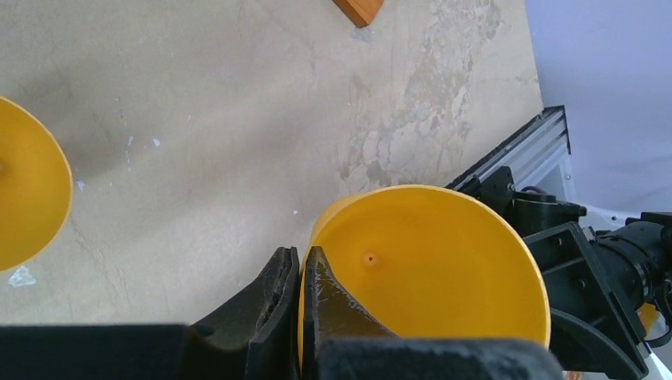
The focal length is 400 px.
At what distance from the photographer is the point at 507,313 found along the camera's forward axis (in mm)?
139

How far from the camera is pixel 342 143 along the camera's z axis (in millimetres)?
475

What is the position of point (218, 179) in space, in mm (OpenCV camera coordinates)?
(-117, -11, 391)

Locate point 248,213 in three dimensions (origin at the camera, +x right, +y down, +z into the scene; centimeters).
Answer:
(-9.3, 2.5, 41.4)

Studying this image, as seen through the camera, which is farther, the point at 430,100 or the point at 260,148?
the point at 430,100

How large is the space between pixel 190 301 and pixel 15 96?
230mm

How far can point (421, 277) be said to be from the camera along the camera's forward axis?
0.167 meters

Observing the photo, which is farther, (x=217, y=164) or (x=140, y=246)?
(x=217, y=164)

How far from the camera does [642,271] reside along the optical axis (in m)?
0.292

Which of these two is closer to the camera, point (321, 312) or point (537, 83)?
point (321, 312)

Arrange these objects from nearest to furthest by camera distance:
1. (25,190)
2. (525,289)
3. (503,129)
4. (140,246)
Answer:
(525,289) → (25,190) → (140,246) → (503,129)

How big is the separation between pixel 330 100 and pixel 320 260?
1.178 ft

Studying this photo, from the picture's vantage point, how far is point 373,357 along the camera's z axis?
0.104 ft

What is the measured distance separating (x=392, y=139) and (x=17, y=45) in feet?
1.294

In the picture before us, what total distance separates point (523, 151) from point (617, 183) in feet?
0.663

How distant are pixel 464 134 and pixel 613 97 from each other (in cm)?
27.8

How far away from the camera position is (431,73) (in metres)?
0.550

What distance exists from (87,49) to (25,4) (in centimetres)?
4.8

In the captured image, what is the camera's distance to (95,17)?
1.035 feet

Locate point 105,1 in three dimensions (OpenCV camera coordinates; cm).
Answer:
(-19.3, -15.7, 31.8)

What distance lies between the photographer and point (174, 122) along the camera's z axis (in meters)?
0.361

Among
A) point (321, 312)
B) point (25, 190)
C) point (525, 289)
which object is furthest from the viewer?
point (25, 190)

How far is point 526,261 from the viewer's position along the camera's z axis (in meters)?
0.129
